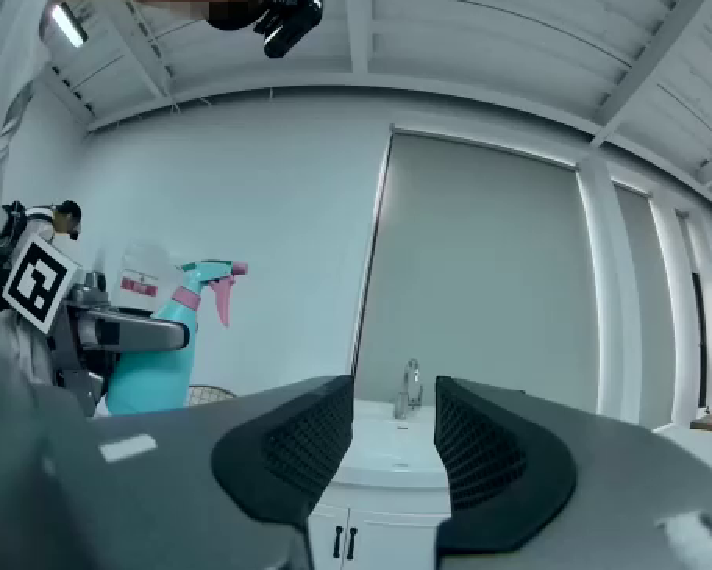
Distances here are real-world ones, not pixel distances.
The distance of the spot at pixel column 406, row 317 from the spot at pixel column 381, row 121 is about 124 cm.
The depth of the spot at pixel column 381, row 121 is 132 cm.
The actual distance between the spot at pixel column 320, row 153 and the spot at pixel column 484, row 227 is close to 109 cm.
The picture puts the spot at pixel column 320, row 153 at a depth of 131 cm.
The distance separating the spot at pixel column 383, row 350 and the spot at pixel column 583, row 300 is roughly 129 cm.
Along the camera's viewing axis, the spot at pixel column 484, row 227 is 125 cm out.
The distance between the lens and the spot at pixel column 383, row 350 is 116 cm.
